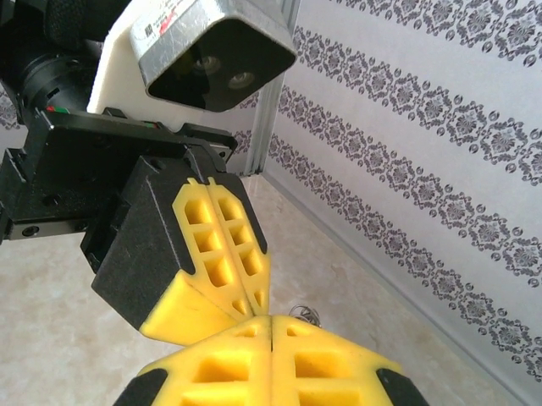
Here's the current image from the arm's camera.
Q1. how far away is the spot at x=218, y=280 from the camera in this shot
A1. About 12.4cm

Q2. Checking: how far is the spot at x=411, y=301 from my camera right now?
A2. About 66.7cm

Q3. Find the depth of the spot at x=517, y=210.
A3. About 50.3cm

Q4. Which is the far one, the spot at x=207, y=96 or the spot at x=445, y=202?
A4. The spot at x=445, y=202

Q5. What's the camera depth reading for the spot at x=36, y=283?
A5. About 53.5cm

